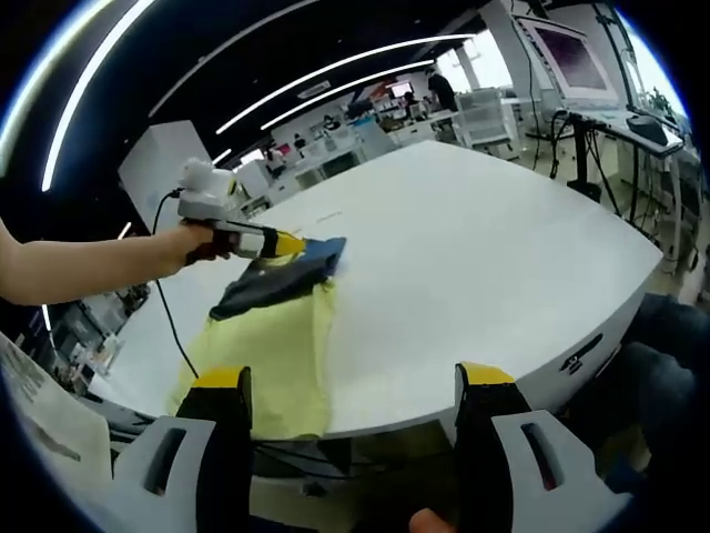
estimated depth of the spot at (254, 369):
27.8 centimeters
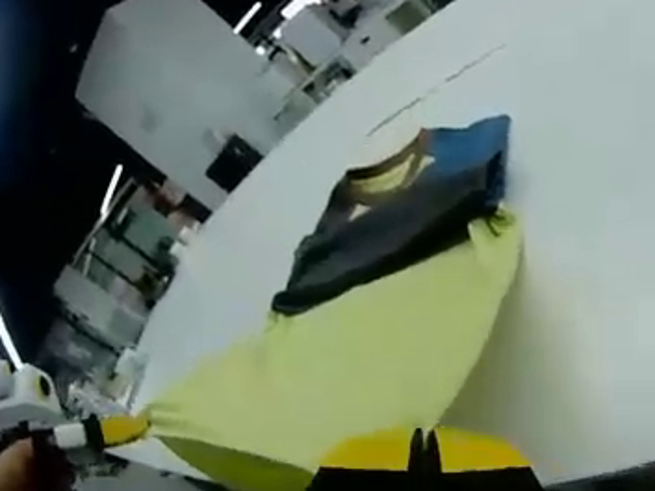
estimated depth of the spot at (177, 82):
292.1 centimeters
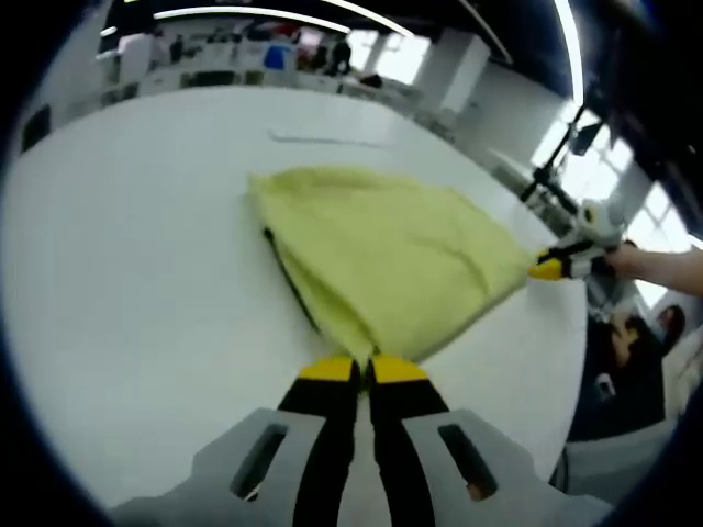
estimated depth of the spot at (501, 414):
13.2 centimeters
